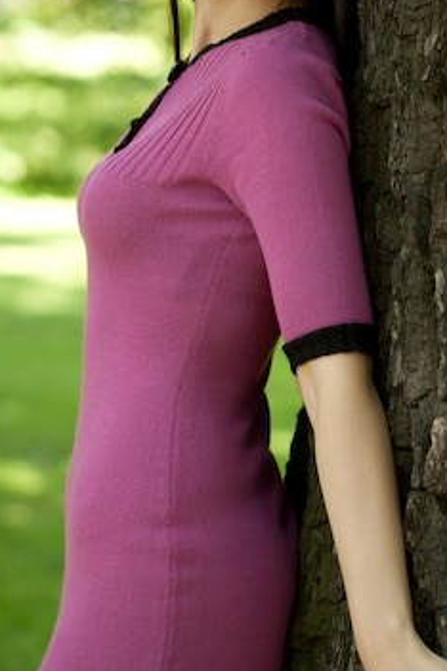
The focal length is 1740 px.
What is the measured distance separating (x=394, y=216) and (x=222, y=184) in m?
0.23

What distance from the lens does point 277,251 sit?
2.01 meters

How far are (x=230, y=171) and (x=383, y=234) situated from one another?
0.74ft

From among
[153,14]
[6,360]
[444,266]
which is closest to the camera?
[444,266]

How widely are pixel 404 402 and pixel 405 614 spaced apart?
0.26 m

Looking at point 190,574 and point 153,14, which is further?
point 153,14

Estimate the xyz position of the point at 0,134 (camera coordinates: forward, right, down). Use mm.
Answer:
(19084, -2435, -2195)

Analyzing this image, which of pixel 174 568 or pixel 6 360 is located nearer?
pixel 174 568

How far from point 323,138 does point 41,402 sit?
6.99 m

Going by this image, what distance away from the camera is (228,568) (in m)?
2.19

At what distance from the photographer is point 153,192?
7.08 feet

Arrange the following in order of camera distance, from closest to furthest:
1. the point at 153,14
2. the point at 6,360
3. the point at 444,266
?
the point at 444,266 < the point at 6,360 < the point at 153,14

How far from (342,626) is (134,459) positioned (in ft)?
1.10

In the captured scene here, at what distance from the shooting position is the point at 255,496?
7.33 ft

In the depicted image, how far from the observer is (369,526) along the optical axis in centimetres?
200

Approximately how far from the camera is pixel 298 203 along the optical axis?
203 centimetres

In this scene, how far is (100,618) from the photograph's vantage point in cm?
220

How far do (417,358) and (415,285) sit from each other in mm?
89

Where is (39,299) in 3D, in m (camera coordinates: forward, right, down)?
(12.06, -1.27, -0.25)

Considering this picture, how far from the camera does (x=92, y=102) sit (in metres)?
20.6

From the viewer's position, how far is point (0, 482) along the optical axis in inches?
293

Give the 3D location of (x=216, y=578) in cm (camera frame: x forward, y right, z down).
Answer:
(218, -1, 30)

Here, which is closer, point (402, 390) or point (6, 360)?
point (402, 390)
